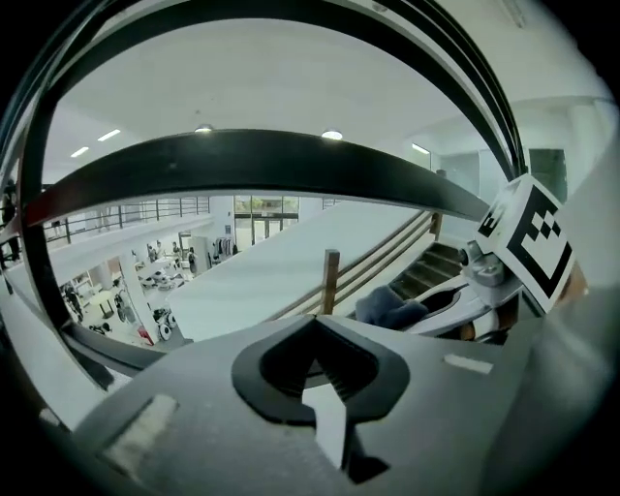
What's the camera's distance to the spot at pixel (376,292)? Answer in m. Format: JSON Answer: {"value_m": 0.14}
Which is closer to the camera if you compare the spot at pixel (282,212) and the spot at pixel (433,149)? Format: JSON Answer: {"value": "spot at pixel (433,149)"}
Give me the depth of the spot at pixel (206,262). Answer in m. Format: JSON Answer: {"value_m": 6.63}
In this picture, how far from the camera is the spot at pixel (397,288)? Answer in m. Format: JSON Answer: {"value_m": 1.87}
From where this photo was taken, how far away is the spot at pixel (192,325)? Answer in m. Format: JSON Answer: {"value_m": 1.50}
